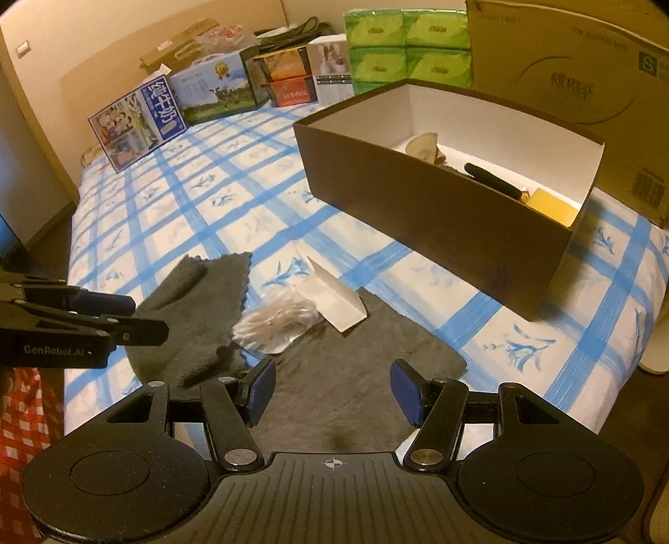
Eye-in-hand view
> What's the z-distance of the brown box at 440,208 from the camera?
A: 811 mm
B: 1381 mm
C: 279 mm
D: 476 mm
C
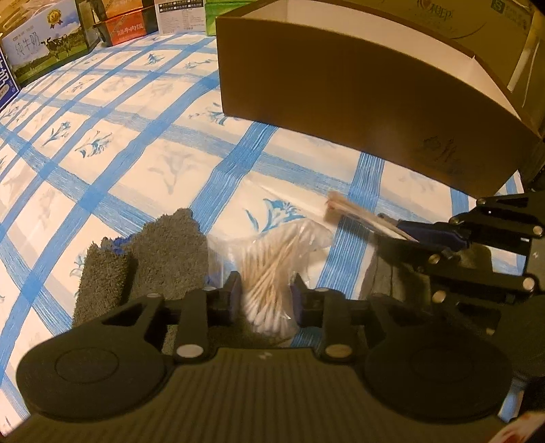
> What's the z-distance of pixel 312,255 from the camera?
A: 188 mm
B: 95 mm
A
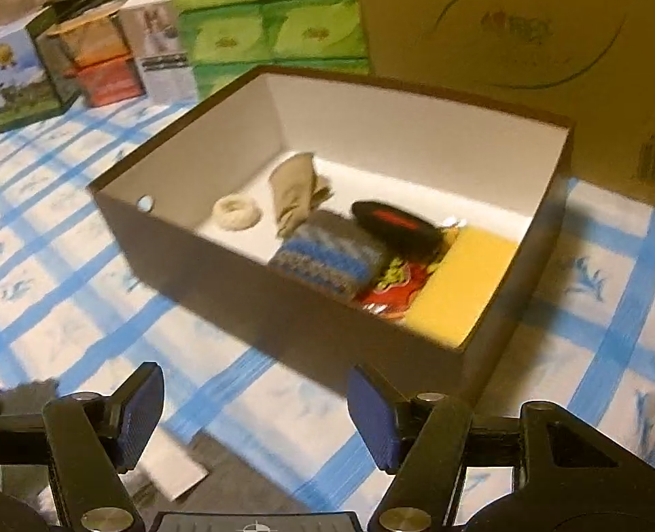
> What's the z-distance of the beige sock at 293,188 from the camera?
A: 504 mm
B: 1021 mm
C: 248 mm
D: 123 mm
A
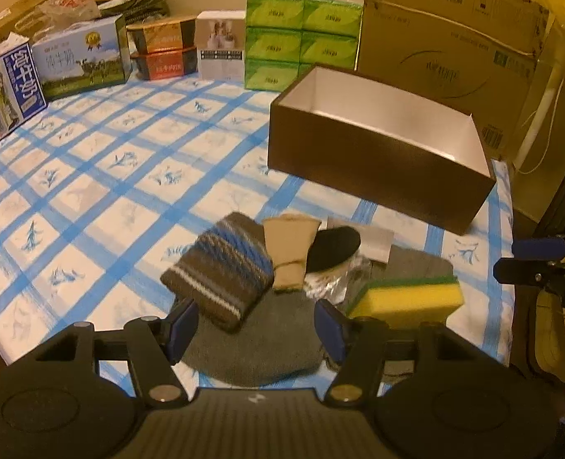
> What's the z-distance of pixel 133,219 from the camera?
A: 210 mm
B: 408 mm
B
